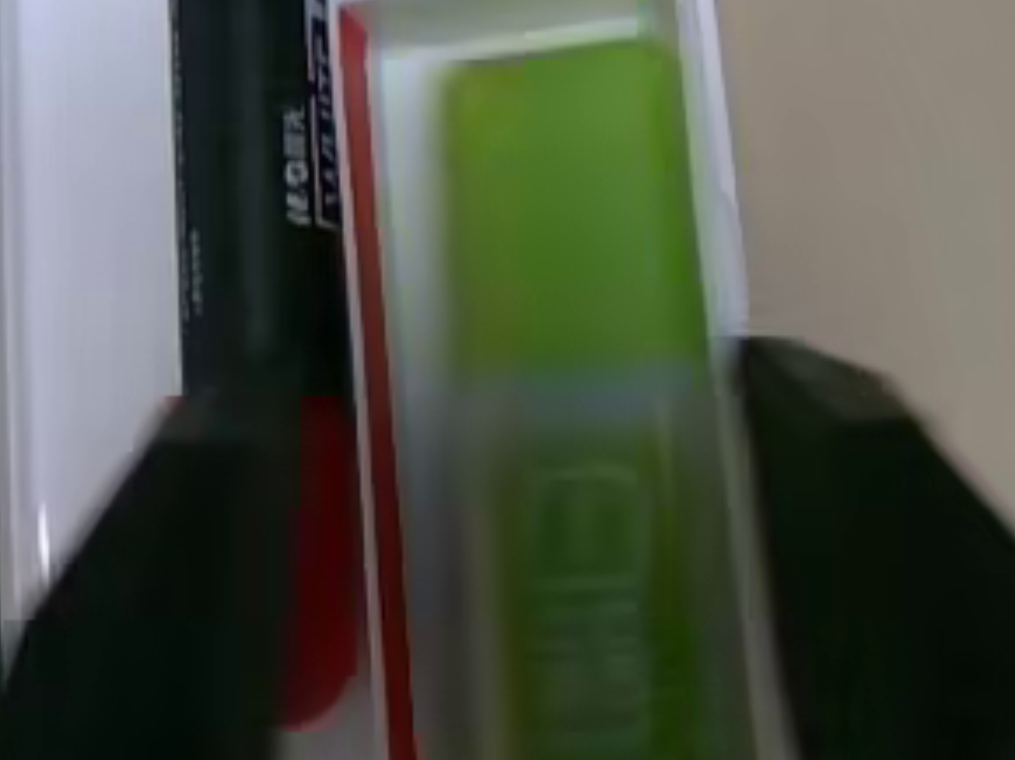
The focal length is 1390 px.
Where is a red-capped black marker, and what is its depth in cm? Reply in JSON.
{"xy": [253, 75], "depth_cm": 15.0}
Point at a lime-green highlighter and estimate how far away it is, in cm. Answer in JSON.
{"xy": [610, 681], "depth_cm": 13.3}
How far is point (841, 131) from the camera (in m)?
0.15
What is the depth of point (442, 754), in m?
0.14
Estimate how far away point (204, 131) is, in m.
0.15
